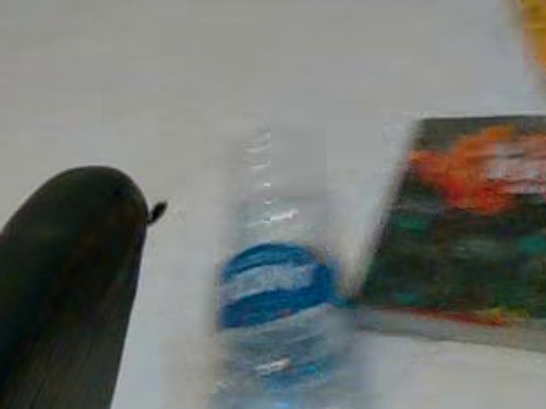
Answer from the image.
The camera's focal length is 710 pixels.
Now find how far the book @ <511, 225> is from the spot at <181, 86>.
332 millimetres
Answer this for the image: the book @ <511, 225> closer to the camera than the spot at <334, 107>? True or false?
true
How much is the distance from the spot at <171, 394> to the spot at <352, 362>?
83 millimetres
